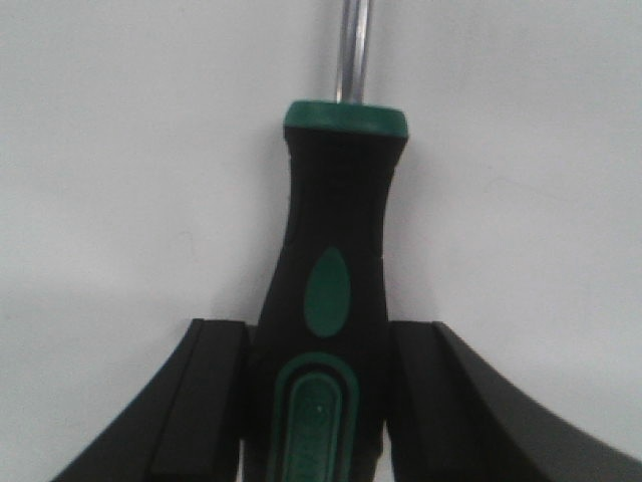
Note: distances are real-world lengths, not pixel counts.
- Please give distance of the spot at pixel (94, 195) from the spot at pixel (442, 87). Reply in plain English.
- I'd say 8.7 cm.
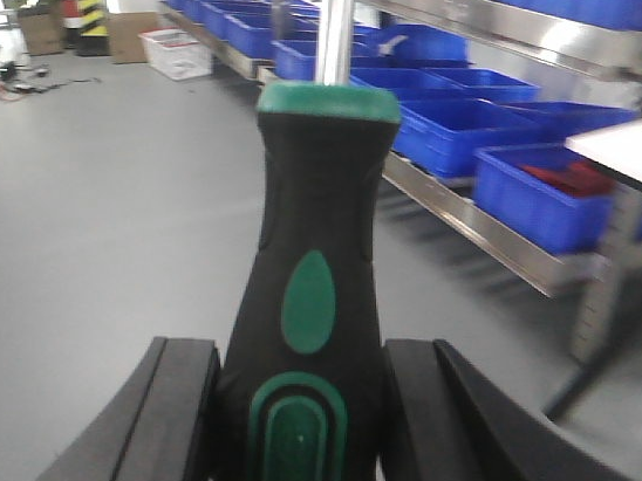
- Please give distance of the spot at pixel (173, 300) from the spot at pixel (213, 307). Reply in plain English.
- I'd say 14.0 cm.
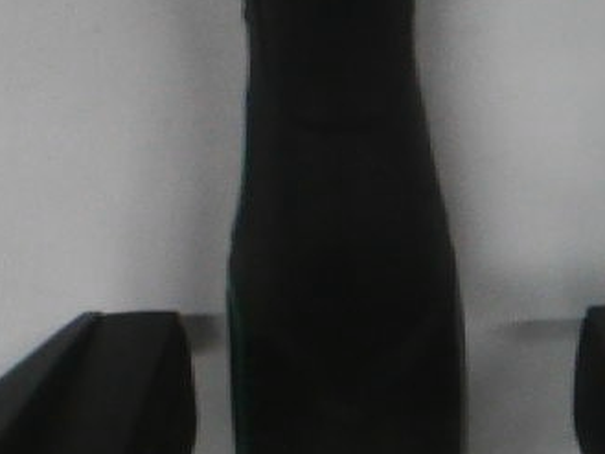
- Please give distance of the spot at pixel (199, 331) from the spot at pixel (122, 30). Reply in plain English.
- I'd say 4.3 cm.
